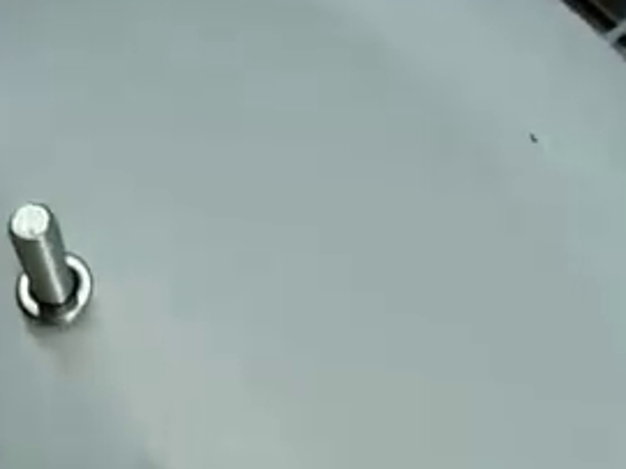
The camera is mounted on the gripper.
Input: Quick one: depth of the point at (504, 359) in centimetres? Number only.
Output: 27.3
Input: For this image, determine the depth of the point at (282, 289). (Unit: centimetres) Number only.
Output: 25.0
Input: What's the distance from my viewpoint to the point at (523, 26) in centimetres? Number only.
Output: 62.1
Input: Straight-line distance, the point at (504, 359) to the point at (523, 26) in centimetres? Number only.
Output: 54.9
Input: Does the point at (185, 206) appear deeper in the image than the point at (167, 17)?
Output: nope
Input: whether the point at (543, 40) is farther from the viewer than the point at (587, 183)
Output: yep
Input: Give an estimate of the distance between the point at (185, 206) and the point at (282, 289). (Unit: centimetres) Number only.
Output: 7.0
